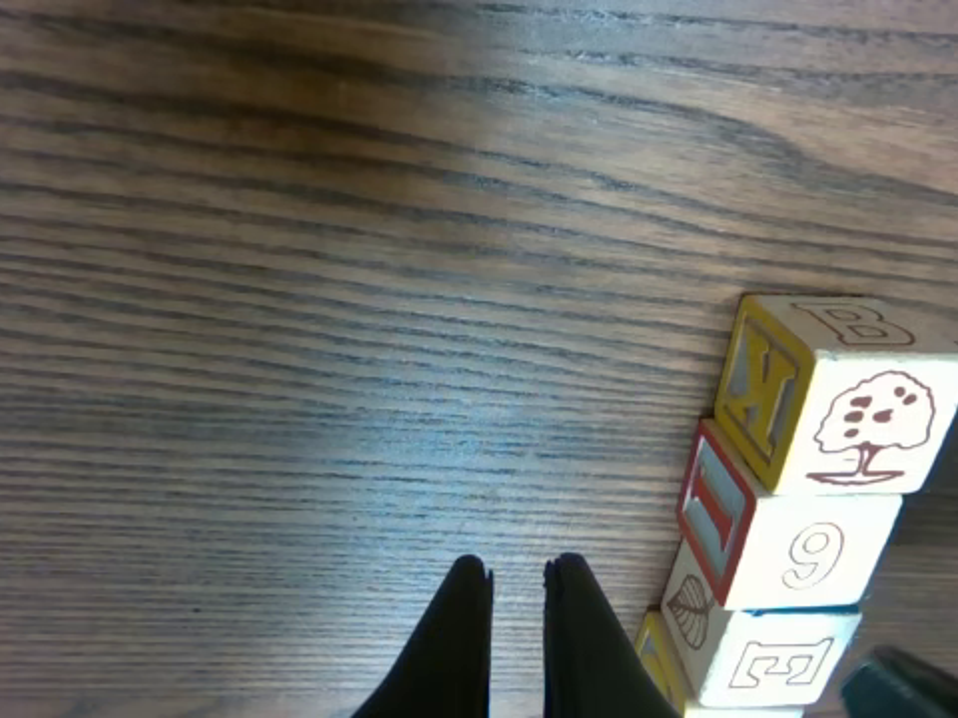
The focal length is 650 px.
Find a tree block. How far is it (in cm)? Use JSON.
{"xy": [841, 379], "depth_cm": 11.0}
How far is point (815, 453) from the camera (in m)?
0.116
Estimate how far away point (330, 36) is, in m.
0.104
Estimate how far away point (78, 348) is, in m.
0.122
